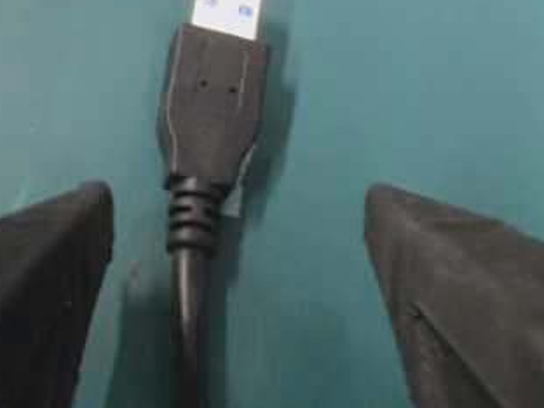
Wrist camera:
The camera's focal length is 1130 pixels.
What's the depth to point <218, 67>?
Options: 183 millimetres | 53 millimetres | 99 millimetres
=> 183 millimetres
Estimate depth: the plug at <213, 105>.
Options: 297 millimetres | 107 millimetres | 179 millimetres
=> 179 millimetres
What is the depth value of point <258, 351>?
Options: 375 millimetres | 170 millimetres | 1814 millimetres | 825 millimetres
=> 170 millimetres
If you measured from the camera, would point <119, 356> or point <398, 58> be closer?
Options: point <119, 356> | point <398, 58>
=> point <119, 356>
